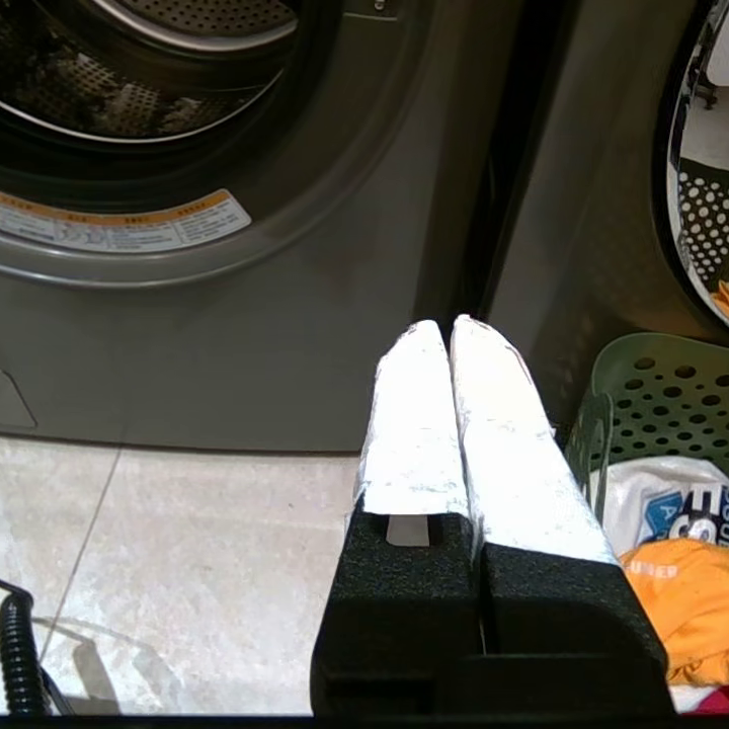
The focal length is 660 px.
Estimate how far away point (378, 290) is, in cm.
62.4
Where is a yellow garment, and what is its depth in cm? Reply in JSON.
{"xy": [717, 598], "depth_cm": 60.7}
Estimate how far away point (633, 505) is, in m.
0.711
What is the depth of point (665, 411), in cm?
67.0
